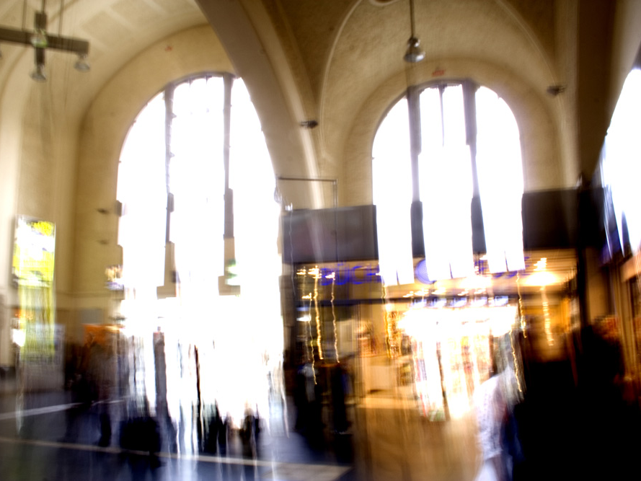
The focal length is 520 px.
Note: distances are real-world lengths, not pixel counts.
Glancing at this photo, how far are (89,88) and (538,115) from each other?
9.05 metres

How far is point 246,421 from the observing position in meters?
6.95

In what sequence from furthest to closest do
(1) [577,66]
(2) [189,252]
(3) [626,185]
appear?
(2) [189,252], (1) [577,66], (3) [626,185]

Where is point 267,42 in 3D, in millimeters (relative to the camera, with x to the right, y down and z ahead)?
(-807, -2996, 7914)

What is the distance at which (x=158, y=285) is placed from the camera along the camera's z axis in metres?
11.0

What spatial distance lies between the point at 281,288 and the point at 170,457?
12.8 feet

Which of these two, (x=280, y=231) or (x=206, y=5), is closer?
(x=206, y=5)

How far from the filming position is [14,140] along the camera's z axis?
37.1 ft

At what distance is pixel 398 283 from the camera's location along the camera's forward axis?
27.9ft

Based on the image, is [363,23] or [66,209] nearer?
[363,23]

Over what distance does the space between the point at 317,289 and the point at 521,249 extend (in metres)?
3.03

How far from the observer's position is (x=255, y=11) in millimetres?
7592

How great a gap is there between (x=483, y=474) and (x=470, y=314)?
5.38 m

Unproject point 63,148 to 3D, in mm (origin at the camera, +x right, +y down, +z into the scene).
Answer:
(-5299, -1884, 10714)

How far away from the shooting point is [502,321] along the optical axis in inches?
343

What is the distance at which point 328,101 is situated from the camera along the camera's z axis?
28.8ft

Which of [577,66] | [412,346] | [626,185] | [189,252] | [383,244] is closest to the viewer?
[626,185]

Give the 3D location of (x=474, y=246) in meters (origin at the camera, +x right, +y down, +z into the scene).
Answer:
(2.28, 0.10, 7.78)

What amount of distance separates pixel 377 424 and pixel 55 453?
3745 millimetres

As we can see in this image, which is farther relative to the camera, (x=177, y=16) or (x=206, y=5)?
(x=177, y=16)

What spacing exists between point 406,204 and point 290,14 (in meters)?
3.41

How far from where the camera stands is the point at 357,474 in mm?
3960

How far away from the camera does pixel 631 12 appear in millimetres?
4823
